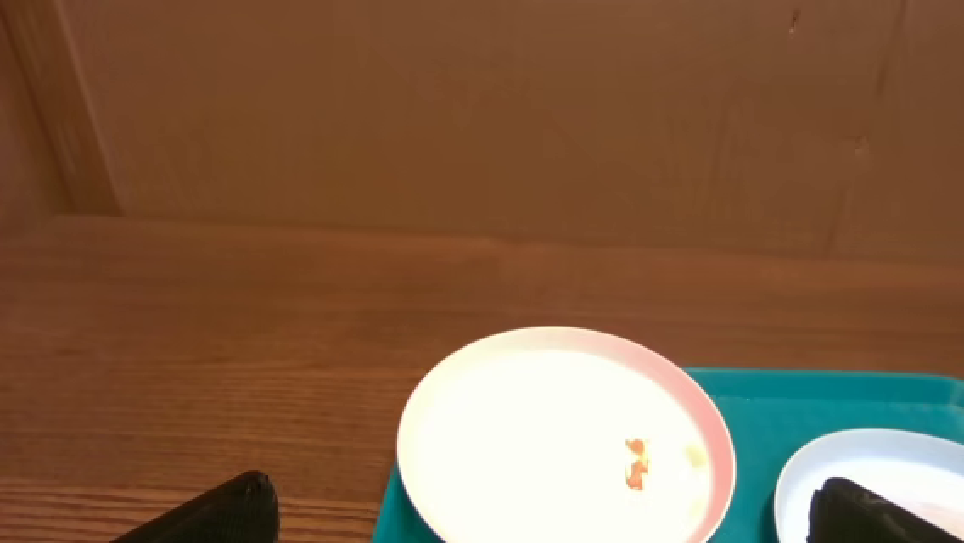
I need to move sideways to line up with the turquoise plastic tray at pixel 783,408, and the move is 16.6 cm right.
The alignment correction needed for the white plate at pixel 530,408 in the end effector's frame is 1.0 cm left and 14.0 cm down.
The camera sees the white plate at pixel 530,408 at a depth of 35.2 cm.
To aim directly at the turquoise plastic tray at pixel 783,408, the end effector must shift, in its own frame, down.
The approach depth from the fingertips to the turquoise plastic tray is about 24.3 cm.
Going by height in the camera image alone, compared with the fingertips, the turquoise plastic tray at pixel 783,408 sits higher.
